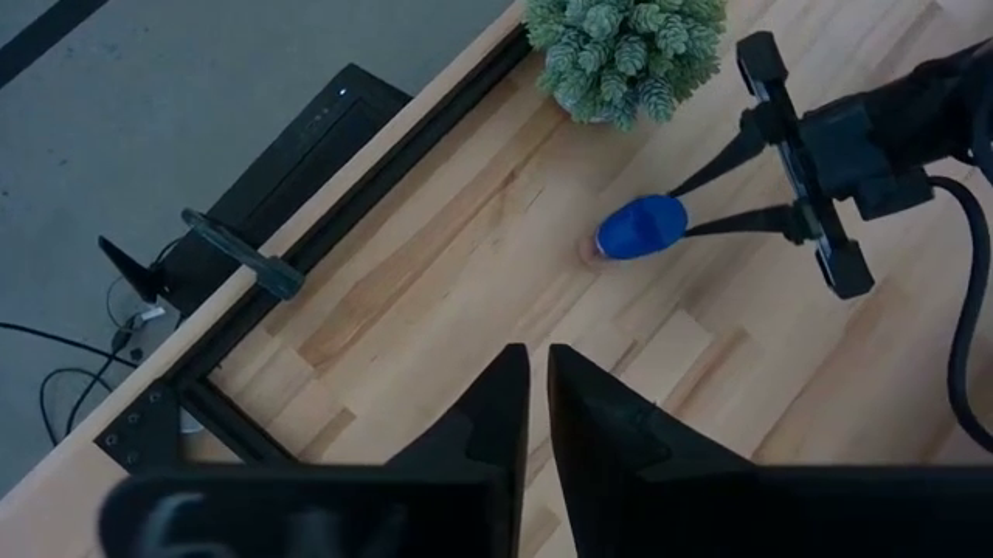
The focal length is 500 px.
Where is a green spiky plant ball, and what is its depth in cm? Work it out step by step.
Pixel: (629, 51)
Endpoints: (546, 65), (717, 65)
Span in the image = 717 - 546 = 171 px
Real span: about 12.2 cm
Depth = focal length * real span / span in the image = 500 * 12.2 / 171 = 35.7 cm
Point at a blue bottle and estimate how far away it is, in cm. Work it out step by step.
Pixel: (643, 230)
Endpoints: (596, 242), (684, 212)
Span in the image = sqrt((684 - 596)^2 + (242 - 212)^2) = 93 px
Real span: about 6.9 cm
Depth = focal length * real span / span in the image = 500 * 6.9 / 93 = 37.1 cm
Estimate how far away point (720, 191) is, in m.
0.460
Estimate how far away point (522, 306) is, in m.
0.429
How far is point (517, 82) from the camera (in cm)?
44.4
